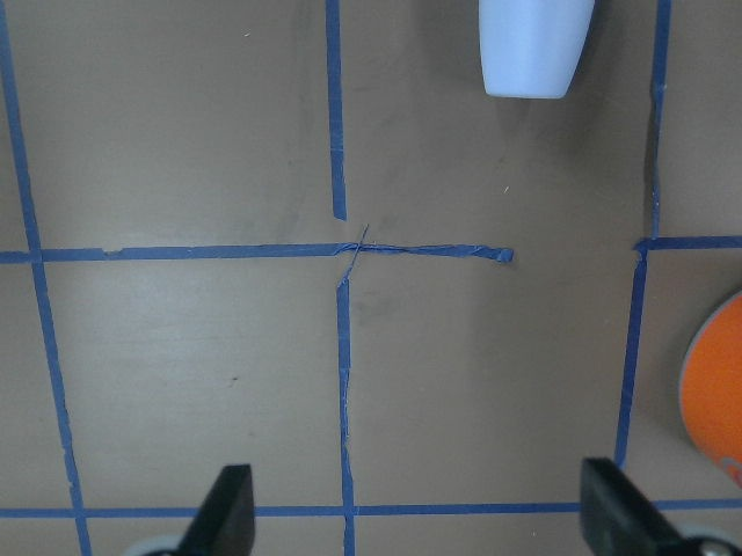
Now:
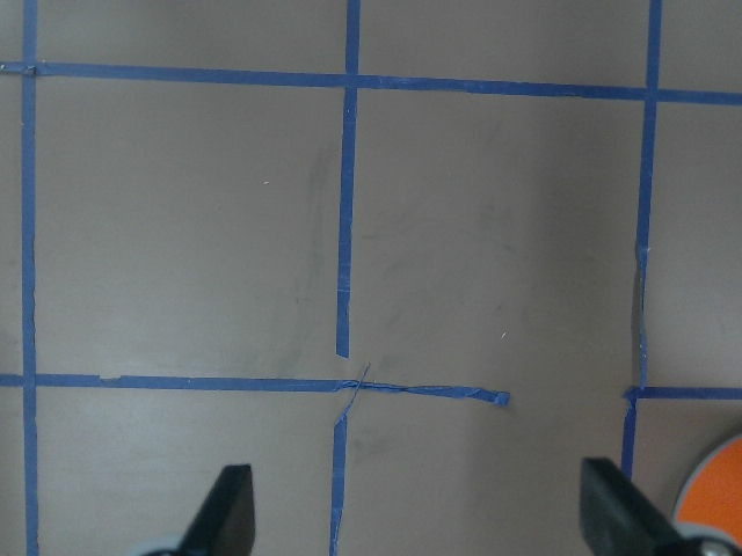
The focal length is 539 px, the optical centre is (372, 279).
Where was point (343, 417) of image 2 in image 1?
[345, 280]
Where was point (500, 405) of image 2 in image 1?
[503, 262]
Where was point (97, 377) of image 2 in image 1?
[101, 250]
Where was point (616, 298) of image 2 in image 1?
[627, 143]
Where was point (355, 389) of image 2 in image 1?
[355, 252]
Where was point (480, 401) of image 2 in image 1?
[483, 258]
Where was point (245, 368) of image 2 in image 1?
[243, 235]
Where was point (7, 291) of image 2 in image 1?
[1, 168]
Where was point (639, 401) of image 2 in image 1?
[650, 252]
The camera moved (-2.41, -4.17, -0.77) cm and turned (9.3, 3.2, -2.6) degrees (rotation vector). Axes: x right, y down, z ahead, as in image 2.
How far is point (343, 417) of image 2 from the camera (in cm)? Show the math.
Same point in image 1: (345, 280)
Lens distortion: small
With the camera's turn undone = (345, 280) rotated by (-9.3, -3.2, 2.6) degrees = (312, 367)
Disparity in y = 367 - 417 = -50 px
Pixels from centre = 367 - 279 = 88 px
Depth = (focal length * move down - pixels from centre * move ahead) / disparity = (539 * (-4.17) - 88 * (-0.77)) / (-50) = (-2247.63 - (-67.76)) / (-50) = -2179.87 / (-50) = 43.6 cm
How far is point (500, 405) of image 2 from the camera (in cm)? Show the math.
Same point in image 1: (503, 262)
Lens distortion: small
With the camera's turn undone = (503, 262) rotated by (-9.3, -3.2, 2.6) degrees = (471, 355)
Disparity in y = 355 - 405 = -50 px
Pixels from centre = 355 - 279 = 76 px
Depth = (focal length * move down - pixels from centre * move ahead) / disparity = (539 * (-4.17) - 76 * (-0.77)) / (-50) = (-2247.63 - (-58.52)) / (-50) = -2189.11 / (-50) = 43.8 cm
